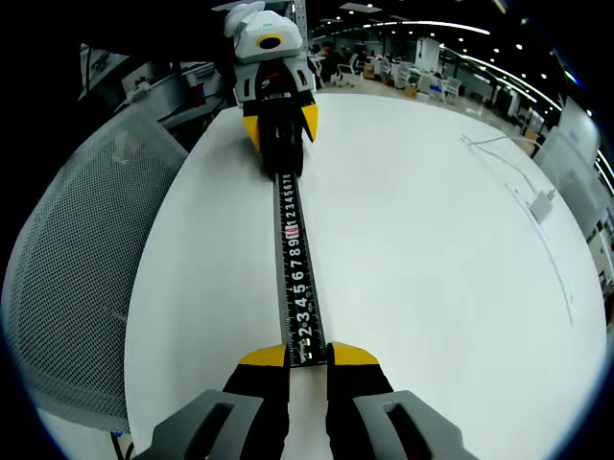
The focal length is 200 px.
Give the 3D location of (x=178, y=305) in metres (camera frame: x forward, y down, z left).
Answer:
(0.133, 0.050, 0.105)

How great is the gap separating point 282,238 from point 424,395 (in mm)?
167

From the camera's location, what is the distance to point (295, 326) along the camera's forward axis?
0.124 metres

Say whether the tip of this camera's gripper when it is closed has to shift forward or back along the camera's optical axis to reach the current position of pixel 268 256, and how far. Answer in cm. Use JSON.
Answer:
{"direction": "forward", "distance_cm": 3.4}

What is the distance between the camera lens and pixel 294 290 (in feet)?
0.462

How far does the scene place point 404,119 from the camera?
0.339 meters

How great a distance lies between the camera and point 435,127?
329 millimetres

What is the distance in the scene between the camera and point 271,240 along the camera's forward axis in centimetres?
16.9

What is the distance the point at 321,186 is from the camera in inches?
8.05

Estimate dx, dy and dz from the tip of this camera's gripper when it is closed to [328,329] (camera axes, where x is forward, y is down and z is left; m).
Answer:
(0.001, -0.005, -0.008)

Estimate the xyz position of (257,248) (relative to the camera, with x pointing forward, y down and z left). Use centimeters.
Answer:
(16.4, 0.4, 4.3)

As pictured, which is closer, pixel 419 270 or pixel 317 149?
pixel 419 270

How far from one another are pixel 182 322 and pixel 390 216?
202 mm

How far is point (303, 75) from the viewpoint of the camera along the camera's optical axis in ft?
0.621

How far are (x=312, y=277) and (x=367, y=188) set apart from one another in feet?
0.381

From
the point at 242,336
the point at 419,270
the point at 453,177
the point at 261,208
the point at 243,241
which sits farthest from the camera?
the point at 453,177

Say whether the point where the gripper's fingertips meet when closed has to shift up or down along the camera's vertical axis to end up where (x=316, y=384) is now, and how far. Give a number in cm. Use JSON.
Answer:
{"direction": "down", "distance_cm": 2.7}

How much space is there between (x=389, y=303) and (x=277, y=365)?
9.3 cm

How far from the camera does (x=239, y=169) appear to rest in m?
0.241

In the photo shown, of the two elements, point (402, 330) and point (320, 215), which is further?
point (320, 215)

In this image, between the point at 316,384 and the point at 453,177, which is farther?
the point at 453,177

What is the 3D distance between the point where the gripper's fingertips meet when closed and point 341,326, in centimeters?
1.8

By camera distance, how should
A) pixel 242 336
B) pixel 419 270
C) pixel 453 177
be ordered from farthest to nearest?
pixel 453 177 > pixel 419 270 > pixel 242 336

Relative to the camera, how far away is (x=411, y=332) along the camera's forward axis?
12.1 cm

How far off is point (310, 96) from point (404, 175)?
5.95 inches

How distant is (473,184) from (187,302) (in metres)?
0.371

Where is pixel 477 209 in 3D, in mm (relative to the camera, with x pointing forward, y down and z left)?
(189, -43, -210)
